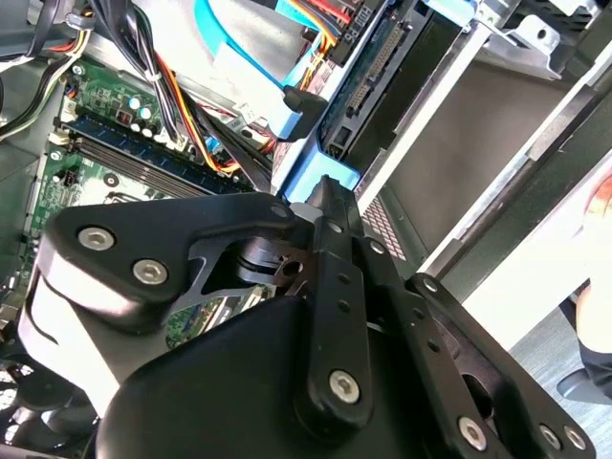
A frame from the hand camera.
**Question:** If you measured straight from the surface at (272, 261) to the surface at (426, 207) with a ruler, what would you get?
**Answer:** 0.159 m

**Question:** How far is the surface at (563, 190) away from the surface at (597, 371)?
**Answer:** 0.582 m

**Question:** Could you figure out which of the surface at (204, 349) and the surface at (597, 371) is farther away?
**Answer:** The surface at (597, 371)

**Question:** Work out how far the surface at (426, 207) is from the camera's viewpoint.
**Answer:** 0.242 m

